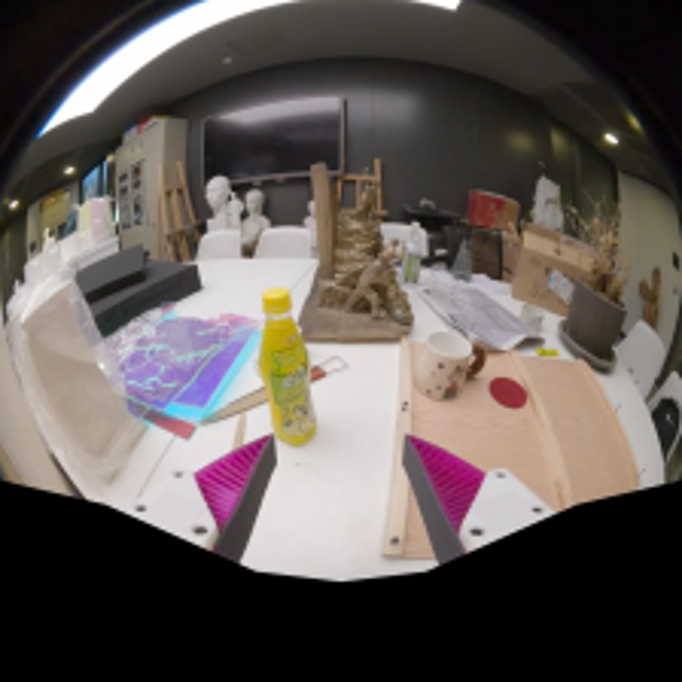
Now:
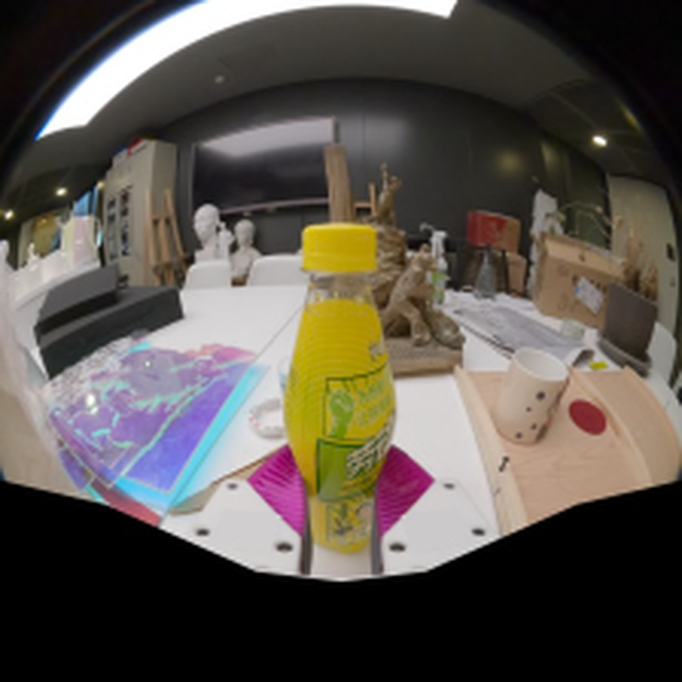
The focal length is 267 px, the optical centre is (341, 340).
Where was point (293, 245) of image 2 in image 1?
[299, 215]
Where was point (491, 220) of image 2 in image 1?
[491, 201]
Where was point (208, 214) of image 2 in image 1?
[220, 185]
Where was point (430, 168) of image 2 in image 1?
[436, 146]
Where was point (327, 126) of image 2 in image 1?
[336, 102]
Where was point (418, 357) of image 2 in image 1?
[373, 329]
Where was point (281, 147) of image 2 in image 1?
[290, 122]
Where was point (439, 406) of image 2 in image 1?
[380, 365]
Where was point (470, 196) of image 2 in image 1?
[474, 174]
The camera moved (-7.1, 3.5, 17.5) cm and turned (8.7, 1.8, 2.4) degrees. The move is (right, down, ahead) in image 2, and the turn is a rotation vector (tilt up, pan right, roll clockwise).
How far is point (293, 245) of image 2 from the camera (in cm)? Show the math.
In image 1: (299, 215)
Lens distortion: too large to triangulate
Estimated depth ~ 234.0 cm
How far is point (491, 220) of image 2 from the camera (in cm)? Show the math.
In image 1: (491, 201)
Lens distortion: too large to triangulate
Estimated depth ~ 169.2 cm
